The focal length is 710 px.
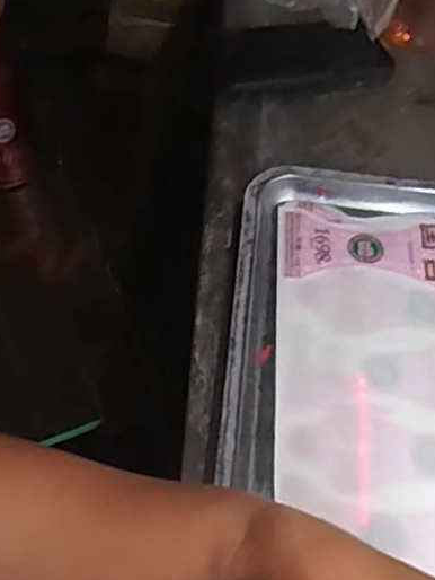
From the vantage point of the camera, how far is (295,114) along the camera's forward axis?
24.46 inches

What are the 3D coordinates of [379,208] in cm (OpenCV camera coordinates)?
(12.4, -6.1, 54.9)

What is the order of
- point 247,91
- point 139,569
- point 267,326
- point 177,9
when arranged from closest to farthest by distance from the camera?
point 139,569 → point 267,326 → point 247,91 → point 177,9

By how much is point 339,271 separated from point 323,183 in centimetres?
7.6

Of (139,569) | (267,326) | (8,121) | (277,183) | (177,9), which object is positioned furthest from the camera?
(177,9)

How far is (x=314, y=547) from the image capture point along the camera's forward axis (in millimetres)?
236

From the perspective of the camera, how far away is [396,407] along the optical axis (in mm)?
449

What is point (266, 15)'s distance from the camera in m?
0.73

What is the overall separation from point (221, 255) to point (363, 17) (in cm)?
29.3

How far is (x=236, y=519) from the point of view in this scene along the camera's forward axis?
0.26 m

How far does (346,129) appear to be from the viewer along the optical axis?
2.065ft

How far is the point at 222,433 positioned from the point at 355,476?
3.37 inches

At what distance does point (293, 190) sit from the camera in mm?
548

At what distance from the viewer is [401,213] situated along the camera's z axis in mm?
548

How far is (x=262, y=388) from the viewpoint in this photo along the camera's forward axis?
44.9 centimetres

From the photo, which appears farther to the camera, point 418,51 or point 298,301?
point 418,51

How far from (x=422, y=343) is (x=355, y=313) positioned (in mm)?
50

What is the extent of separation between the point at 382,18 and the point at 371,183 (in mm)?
197

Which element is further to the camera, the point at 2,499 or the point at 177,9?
the point at 177,9

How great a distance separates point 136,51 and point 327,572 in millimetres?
806

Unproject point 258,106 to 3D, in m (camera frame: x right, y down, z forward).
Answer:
(0.035, -0.152, 0.615)

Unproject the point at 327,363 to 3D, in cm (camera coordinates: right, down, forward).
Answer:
(7.3, 4.9, 46.5)

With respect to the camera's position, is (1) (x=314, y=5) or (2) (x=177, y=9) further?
(2) (x=177, y=9)
